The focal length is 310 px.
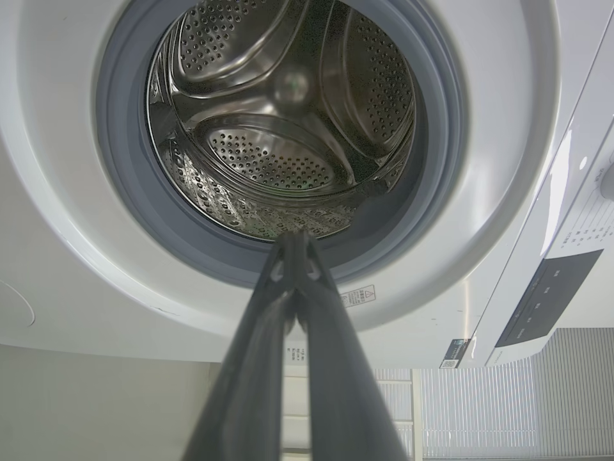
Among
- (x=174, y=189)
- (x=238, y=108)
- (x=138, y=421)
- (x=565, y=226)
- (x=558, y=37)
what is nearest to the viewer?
(x=558, y=37)

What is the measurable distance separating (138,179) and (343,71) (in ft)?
1.425

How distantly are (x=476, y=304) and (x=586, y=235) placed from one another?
0.445 ft

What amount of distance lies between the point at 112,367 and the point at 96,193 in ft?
2.180

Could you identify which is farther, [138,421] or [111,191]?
[138,421]

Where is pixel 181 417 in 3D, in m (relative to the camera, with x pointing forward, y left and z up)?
(1.193, 0.475, -0.708)

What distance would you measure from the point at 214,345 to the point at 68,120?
1.038ft

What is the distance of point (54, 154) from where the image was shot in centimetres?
30.8

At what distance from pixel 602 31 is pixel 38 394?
0.930 metres

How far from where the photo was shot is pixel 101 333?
1.425ft

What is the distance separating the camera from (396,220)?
345 millimetres

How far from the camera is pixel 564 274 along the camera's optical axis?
1.209ft

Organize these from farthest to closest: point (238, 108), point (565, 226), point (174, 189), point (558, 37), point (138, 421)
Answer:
point (138, 421)
point (238, 108)
point (174, 189)
point (565, 226)
point (558, 37)

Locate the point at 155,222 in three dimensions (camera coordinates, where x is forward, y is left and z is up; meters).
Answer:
(0.349, 0.168, 0.009)

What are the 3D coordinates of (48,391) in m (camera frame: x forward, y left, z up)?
(0.600, 0.506, -0.315)

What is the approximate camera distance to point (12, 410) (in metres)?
0.521

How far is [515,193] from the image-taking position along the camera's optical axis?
302 millimetres

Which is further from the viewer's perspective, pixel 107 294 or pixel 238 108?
pixel 238 108

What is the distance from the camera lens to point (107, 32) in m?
0.248

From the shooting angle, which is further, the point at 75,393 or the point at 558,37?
the point at 75,393

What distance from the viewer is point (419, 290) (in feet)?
1.264

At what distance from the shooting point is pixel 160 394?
1035mm

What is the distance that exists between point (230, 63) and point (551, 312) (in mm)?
658
